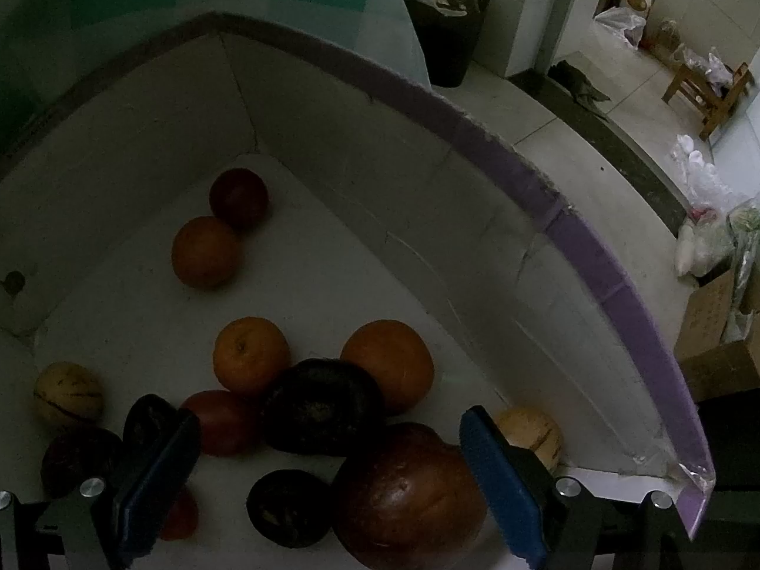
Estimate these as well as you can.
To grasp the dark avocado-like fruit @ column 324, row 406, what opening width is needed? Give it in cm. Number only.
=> 5.5
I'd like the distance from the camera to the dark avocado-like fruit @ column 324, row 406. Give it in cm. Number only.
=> 14.7
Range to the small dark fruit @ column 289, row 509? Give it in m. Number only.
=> 0.147
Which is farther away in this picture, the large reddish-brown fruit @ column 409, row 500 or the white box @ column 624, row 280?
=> large reddish-brown fruit
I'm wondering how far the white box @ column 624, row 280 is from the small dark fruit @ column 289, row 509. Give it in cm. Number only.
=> 15.8
